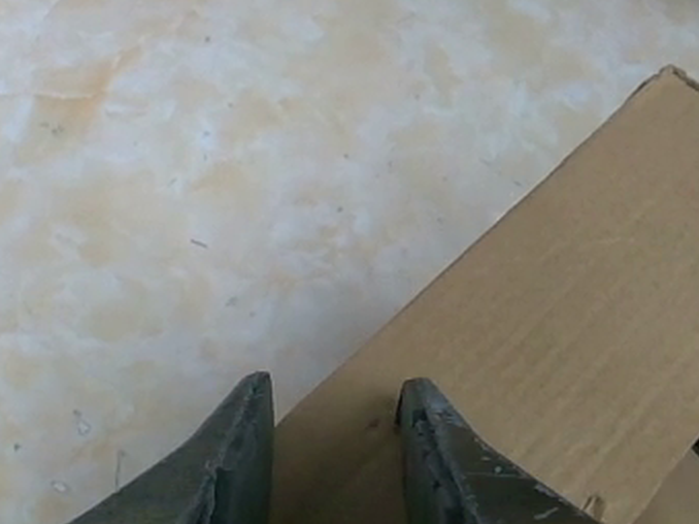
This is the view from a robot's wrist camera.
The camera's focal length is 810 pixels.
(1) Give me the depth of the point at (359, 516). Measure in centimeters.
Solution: I'd say 14.0 centimeters.
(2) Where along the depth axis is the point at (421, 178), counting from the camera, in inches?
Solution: That's 15.3 inches.
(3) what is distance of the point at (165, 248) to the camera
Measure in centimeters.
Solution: Depth: 34.9 centimeters.
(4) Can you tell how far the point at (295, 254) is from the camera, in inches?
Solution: 14.2 inches or so.
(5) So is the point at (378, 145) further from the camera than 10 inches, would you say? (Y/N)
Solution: Y
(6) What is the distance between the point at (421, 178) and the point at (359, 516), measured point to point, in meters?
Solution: Estimated: 0.265 meters.
